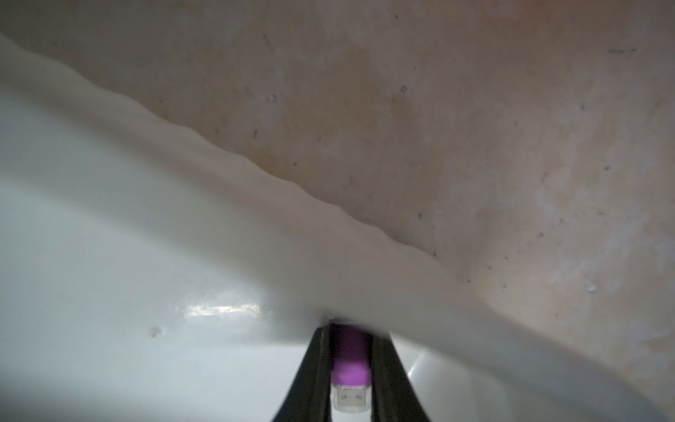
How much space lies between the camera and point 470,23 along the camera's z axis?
0.079m

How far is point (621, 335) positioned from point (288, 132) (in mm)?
197

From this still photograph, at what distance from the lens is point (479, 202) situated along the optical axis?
0.096m

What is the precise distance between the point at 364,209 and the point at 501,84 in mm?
65

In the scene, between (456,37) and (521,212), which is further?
(521,212)

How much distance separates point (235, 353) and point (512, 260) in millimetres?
124

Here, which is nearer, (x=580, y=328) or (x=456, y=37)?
(x=456, y=37)

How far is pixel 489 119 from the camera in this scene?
0.088 m

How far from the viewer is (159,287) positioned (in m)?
0.083

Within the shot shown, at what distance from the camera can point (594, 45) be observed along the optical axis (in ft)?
0.282

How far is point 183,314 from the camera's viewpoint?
88mm

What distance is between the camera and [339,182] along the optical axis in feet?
0.281

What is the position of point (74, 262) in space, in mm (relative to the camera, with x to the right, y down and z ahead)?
(-87, 17, 77)

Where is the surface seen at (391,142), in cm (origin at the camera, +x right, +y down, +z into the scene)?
(1.8, -2.2, 8.5)

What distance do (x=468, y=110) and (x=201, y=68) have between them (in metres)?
0.090

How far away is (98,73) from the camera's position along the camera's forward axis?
0.221 ft

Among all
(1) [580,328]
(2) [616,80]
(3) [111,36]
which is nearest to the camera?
(3) [111,36]

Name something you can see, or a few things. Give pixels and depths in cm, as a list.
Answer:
- purple usb flash drive [349,359]: 8.3 cm
